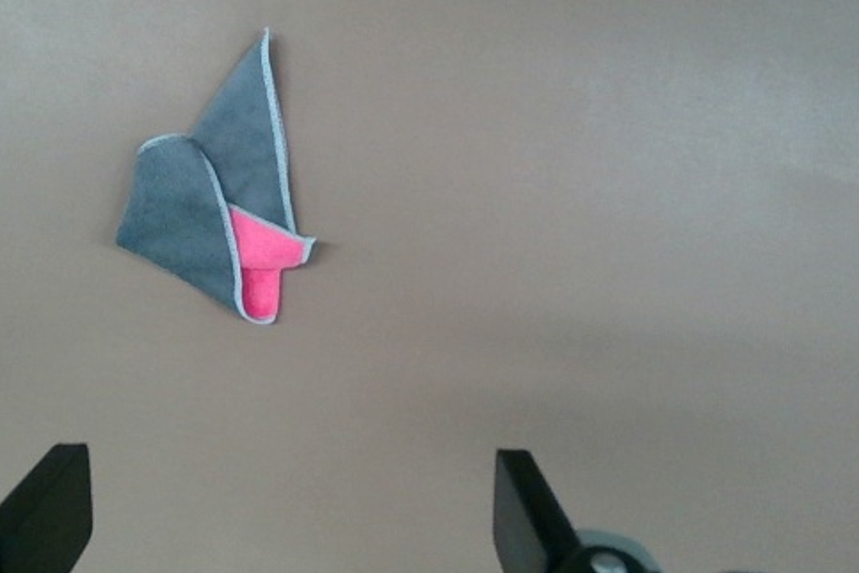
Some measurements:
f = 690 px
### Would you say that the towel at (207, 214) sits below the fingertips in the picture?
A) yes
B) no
B

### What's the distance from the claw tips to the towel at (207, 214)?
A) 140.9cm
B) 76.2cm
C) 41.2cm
C

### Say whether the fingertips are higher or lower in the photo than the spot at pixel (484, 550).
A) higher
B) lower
A

